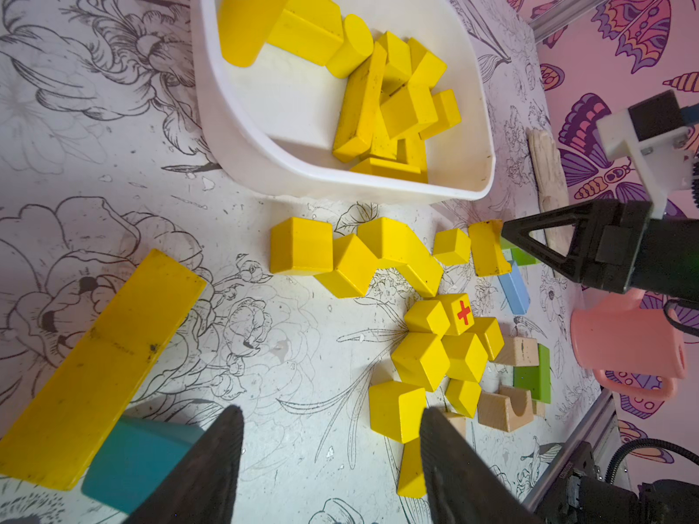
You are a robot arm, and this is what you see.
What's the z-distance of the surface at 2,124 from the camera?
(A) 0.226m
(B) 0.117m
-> (B)
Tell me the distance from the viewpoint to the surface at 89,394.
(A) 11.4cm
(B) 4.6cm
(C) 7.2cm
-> (A)
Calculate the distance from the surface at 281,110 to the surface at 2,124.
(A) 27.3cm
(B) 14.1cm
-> (B)
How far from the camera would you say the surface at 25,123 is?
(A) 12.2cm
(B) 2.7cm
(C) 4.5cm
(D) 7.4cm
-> (A)
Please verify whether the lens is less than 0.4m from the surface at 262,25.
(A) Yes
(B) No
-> (A)
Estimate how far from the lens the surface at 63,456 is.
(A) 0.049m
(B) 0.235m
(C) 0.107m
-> (C)
